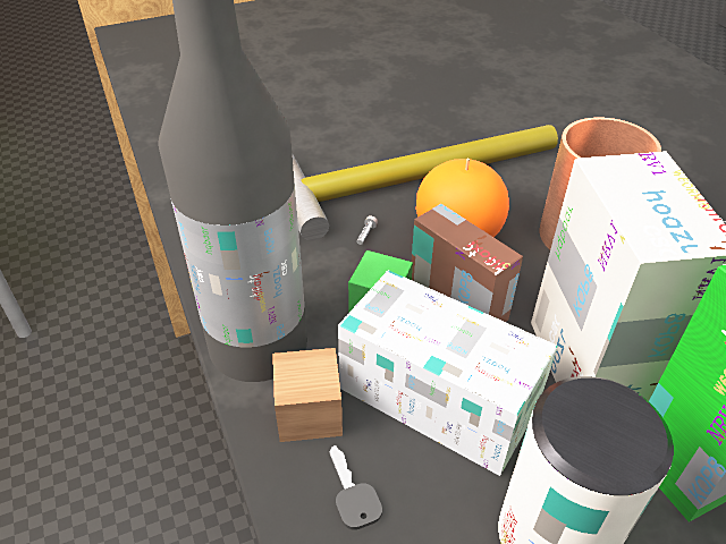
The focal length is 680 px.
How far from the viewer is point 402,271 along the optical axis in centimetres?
52.1

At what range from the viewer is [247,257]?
1.338ft

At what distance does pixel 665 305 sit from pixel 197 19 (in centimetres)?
29.5

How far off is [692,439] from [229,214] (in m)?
0.296

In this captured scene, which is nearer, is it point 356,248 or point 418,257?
point 418,257

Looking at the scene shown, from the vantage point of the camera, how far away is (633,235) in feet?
1.224

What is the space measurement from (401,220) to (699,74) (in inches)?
18.30

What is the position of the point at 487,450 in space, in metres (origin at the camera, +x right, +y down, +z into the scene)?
(0.079, 0.113, 0.430)

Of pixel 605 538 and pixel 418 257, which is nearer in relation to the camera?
pixel 605 538

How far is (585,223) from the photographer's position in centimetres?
41.9

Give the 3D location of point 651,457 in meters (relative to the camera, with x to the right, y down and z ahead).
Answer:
(0.133, 0.086, 0.314)

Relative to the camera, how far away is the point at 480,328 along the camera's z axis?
0.438 meters

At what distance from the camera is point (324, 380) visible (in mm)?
442

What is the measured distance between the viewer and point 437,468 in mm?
444

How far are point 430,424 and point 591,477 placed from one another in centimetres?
15.4

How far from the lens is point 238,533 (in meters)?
1.077

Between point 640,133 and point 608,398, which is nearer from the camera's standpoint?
point 608,398
